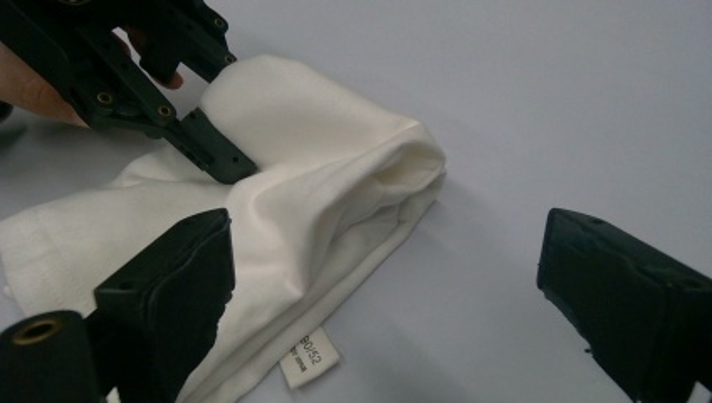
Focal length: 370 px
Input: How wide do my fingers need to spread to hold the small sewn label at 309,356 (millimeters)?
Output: 15 millimeters.
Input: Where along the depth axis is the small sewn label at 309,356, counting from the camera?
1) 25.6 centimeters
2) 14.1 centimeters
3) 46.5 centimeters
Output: 2
